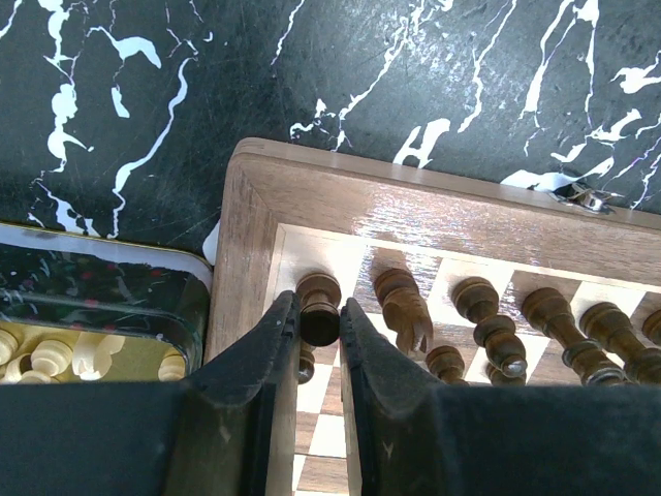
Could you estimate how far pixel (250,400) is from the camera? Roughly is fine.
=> Approximately 0.06 m.
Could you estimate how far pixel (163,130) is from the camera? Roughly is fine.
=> Approximately 0.17 m.
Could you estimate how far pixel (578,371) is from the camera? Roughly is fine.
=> Approximately 0.16 m.
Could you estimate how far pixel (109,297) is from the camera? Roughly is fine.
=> Approximately 0.16 m.
